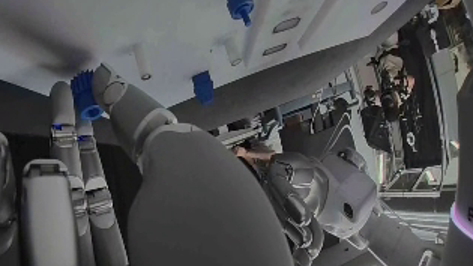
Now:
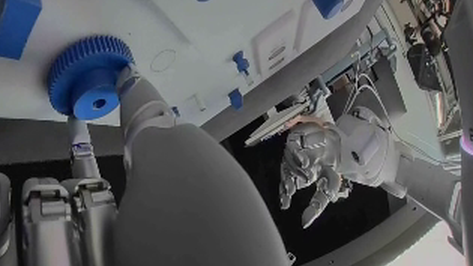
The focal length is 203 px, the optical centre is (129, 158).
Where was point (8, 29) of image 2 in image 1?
moved
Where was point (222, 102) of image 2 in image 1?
[180, 89]
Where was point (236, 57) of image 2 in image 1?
out of view
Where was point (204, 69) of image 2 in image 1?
out of view
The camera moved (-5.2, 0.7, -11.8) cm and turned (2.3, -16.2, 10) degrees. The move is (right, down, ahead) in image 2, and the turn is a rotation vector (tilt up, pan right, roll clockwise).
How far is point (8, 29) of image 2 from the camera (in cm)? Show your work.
Match in image 1: it moved, so can't triangulate
Depth by eye ≈ 5.5 cm
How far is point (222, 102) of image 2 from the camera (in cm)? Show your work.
Match in image 1: (180, 89)
Lens distortion: too large to triangulate
Depth by eye ≈ 31.9 cm
